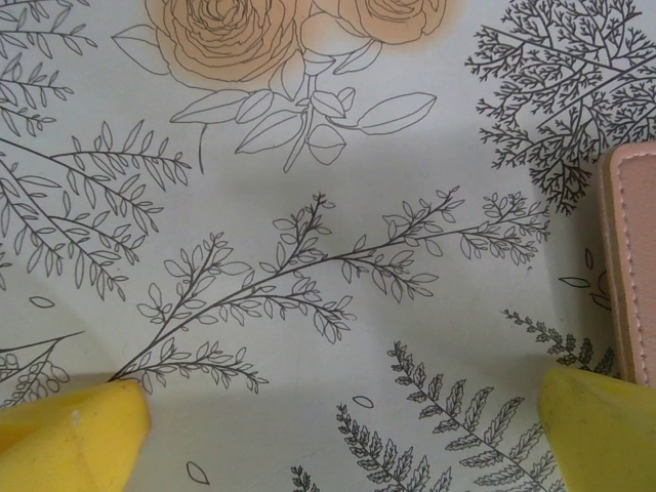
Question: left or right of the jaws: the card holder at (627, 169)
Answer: right

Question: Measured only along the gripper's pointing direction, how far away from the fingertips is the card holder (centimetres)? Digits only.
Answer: 2.2

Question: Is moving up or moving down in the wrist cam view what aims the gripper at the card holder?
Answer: up

